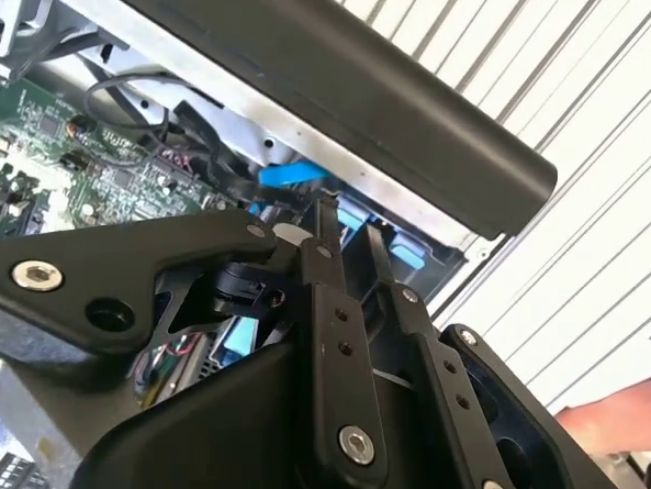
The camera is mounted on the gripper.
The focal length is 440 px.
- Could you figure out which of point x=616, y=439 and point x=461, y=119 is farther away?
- Point x=616, y=439
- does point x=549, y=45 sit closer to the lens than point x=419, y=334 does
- No
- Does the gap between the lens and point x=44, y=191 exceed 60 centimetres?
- No
